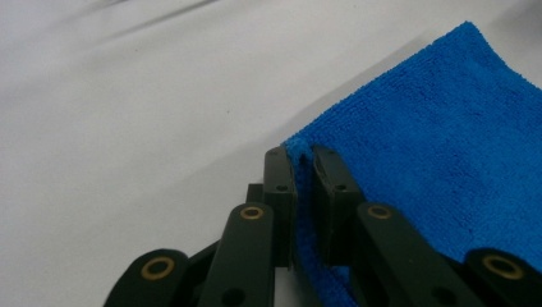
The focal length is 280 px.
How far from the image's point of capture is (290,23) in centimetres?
15.3

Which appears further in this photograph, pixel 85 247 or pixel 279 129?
pixel 279 129

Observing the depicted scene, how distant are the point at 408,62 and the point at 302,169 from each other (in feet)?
0.25

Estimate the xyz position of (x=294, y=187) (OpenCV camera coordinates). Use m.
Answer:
(0.006, 0.009, 0.076)

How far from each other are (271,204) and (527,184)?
4.12 inches

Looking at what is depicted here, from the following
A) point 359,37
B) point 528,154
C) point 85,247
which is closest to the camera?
point 85,247

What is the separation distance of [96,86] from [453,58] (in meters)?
0.17

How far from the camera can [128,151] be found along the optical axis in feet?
0.36

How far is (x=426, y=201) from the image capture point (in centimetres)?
9.7

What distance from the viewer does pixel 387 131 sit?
0.350 feet

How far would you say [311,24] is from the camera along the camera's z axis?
155mm

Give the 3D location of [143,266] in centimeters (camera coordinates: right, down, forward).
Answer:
(-2.6, 2.3, 5.7)

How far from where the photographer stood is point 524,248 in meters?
0.10

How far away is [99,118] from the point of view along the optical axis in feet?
0.37

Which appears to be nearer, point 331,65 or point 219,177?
point 219,177

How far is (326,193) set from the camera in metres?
0.07

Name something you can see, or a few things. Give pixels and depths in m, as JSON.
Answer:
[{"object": "blue cloth", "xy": [441, 154], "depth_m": 0.107}]

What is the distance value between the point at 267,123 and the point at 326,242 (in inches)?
2.56
